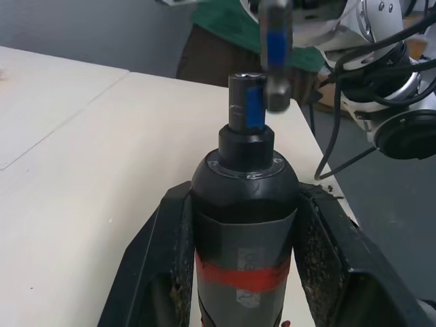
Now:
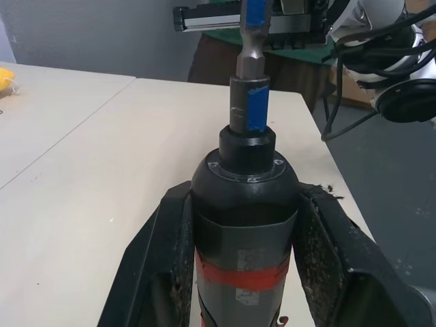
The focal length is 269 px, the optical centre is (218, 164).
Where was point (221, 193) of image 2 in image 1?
moved
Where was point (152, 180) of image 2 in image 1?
[145, 180]
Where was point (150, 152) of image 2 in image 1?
[144, 151]
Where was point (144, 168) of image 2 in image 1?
[137, 167]
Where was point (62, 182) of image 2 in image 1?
[49, 177]
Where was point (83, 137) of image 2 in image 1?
[72, 130]
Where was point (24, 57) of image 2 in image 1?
[8, 39]
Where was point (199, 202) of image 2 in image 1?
on the gripper
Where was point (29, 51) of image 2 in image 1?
[14, 34]
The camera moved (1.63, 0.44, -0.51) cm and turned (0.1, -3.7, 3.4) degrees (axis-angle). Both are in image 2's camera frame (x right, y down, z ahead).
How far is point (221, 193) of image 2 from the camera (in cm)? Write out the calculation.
Same point in image 1: it moved, so can't triangulate
Depth by eye ≈ 7.4 cm
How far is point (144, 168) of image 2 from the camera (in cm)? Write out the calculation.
Same point in image 1: (137, 167)
Lens distortion: small
Without the rotation = (137, 167) rotated by (-0.1, 3.7, -3.4) degrees = (156, 172)
Parallax in x = 156 - 144 = 12 px
Pixels from centre = 156 - 218 = -62 px
Depth = (focal length · move right - pixels from centre · move ahead) / parallax = (269 · 1.63 - (-62) · (-0.51)) / 12 = (438.47 - 31.62) / 12 = 406.85 / 12 = 33.9 cm
